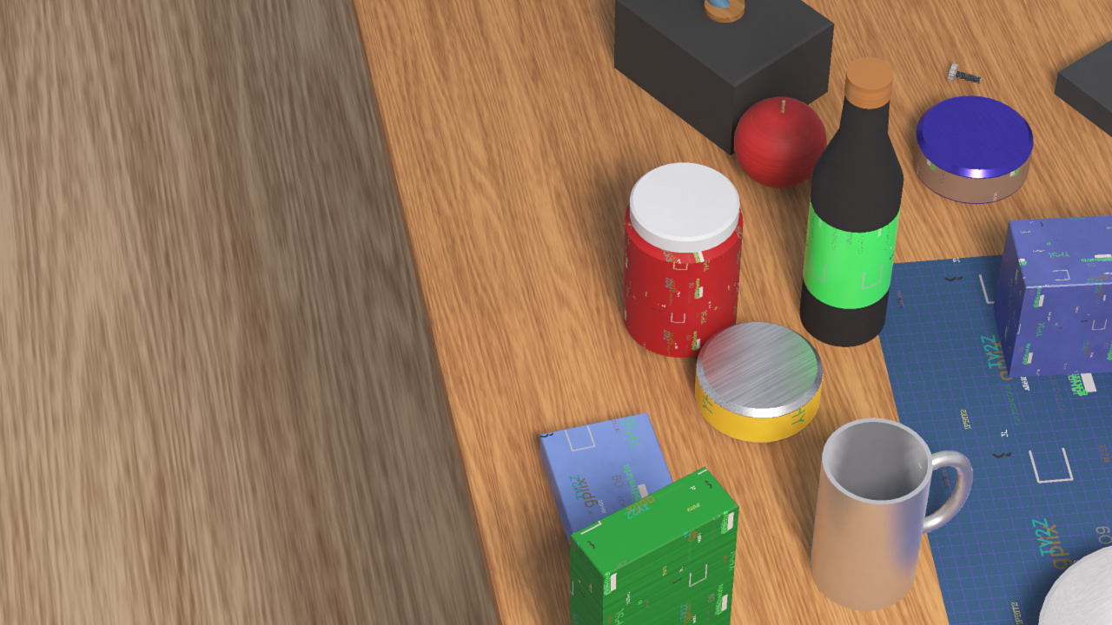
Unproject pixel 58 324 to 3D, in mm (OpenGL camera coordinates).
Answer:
(-557, -13, -2996)

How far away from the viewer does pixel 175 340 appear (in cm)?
297.8

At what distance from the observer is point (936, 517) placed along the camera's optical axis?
5.616ft

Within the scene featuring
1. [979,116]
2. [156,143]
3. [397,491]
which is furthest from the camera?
[156,143]

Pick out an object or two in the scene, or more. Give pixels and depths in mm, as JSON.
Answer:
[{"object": "mug", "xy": [877, 533], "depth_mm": 1641}, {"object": "box", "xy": [602, 468], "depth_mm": 1749}]

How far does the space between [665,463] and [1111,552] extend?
11.46 inches

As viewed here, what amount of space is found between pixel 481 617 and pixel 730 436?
98.2 cm

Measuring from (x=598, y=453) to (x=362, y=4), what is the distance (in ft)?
1.65

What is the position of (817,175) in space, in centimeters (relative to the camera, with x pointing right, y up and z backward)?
(17.2, 9.0, -176.0)

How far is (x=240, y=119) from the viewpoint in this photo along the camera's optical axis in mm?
3213

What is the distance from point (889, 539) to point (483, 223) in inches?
17.08

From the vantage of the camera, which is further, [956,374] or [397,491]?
[397,491]

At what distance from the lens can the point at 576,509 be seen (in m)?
1.73

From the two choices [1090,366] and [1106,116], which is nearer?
[1090,366]

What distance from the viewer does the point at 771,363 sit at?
70.67 inches

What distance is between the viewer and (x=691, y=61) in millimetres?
1947

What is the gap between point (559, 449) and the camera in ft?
5.77

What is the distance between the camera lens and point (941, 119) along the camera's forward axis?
1.95m
